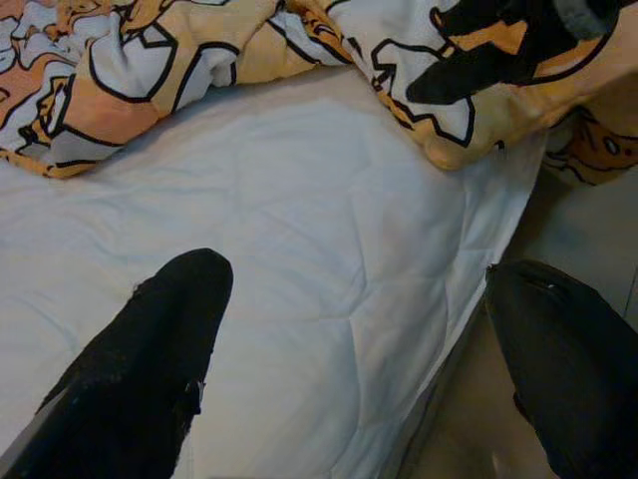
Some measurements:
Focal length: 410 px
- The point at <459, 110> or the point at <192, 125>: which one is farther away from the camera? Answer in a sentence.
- That's the point at <192, 125>.
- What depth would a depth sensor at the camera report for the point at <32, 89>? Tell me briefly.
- About 20.6 inches from the camera.
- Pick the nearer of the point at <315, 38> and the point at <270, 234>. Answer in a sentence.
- It's the point at <270, 234>.
